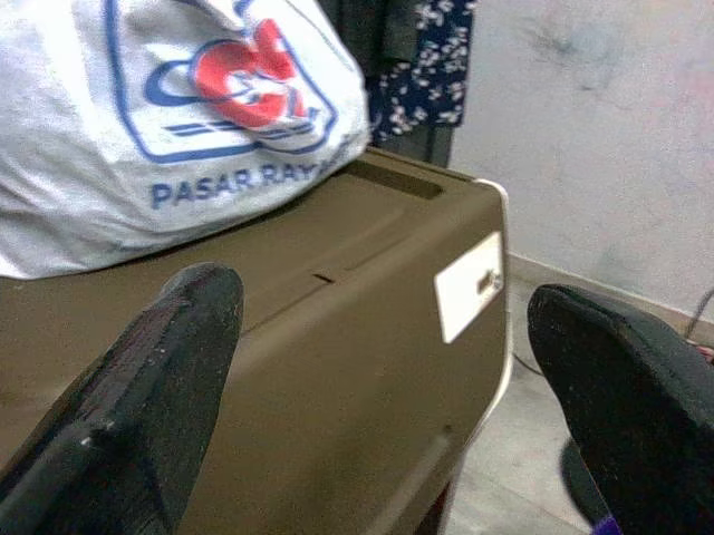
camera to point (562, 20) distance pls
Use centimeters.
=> Point (562, 20) sits about 110.3 cm away.
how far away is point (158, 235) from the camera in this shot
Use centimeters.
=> That's 26.3 cm.
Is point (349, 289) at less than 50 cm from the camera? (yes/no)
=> yes
